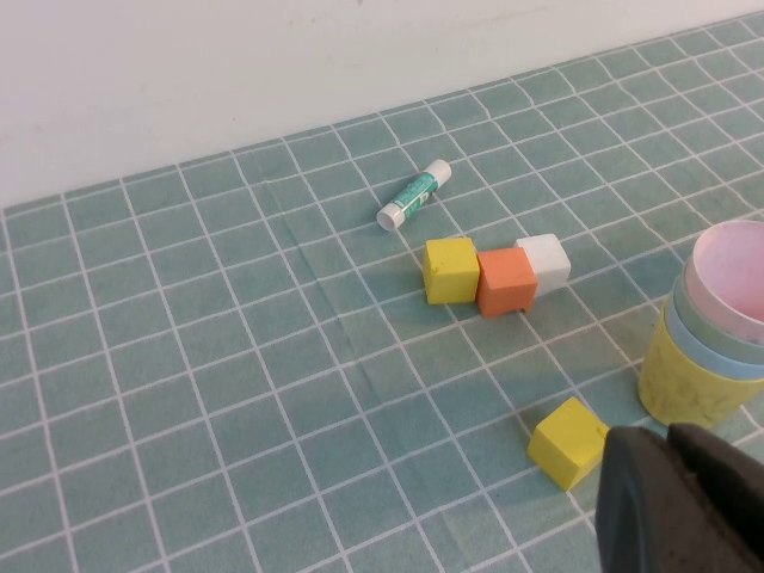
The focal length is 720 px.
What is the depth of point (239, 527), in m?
0.430
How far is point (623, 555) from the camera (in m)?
0.104
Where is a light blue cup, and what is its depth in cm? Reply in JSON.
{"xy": [696, 351], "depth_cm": 41.1}
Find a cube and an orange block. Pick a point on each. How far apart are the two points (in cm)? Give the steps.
Cube: at (547, 257), depth: about 53.3 cm
Orange block: at (507, 283), depth: about 50.6 cm
Difference in the image plane: about 3.9 cm
Depth difference = 53.3 - 50.6 = 2.7 cm
Straight-line distance = sqrt(difference in the image plane^2 + depth difference^2) = sqrt(3.9^2 + 2.7^2) = 4.7 cm
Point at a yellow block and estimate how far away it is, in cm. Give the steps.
Location: (566, 447)
Edges: (542, 469), (596, 418)
Span in pixels = sqrt((596 - 542)^2 + (469 - 418)^2) = 74 px
True span: about 4.6 cm
Distance from the camera = focal length * true span / span in pixels = 720 * 4.6 / 74 = 44.8 cm
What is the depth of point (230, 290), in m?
0.540
